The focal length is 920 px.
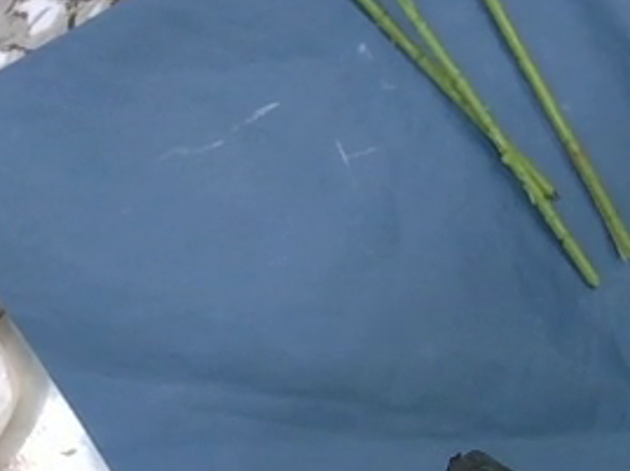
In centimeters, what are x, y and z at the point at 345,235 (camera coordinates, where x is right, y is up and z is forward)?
(1.2, -0.1, 37.9)

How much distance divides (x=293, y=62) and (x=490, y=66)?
0.260 ft

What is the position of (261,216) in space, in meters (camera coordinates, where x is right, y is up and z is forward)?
(-0.022, 0.007, 0.377)

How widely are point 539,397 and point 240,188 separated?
0.486ft

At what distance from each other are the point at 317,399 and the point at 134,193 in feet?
0.369

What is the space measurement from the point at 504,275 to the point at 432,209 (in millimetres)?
40

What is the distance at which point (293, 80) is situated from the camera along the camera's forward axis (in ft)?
1.259

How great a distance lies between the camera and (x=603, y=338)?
380 mm

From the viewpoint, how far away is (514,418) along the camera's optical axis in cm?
37.5

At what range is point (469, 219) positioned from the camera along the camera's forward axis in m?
0.382

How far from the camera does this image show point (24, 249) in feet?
1.216

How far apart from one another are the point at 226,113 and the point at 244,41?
31 millimetres

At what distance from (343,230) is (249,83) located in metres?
0.071

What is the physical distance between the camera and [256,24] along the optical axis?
1.266ft

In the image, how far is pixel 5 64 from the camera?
38.1cm

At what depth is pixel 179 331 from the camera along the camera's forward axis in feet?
1.216

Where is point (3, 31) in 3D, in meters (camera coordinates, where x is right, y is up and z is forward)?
(-0.130, 0.084, 0.382)

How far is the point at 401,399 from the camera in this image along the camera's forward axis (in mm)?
374
